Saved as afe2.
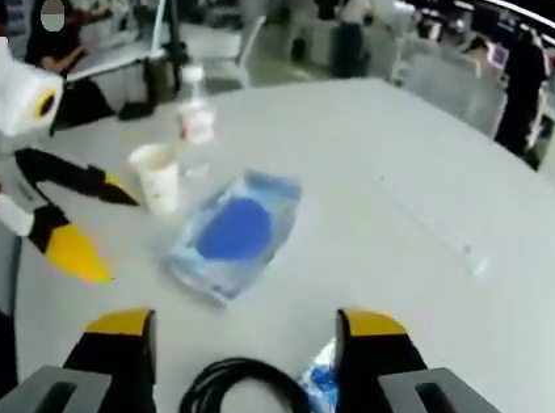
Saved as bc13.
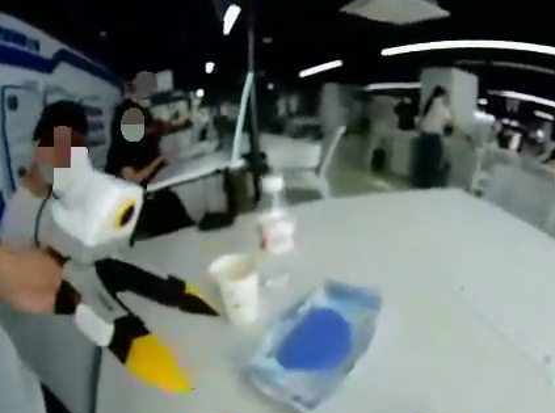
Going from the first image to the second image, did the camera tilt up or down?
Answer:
up
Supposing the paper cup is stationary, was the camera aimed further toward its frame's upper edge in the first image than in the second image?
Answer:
no
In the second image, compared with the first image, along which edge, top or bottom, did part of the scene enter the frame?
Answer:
top
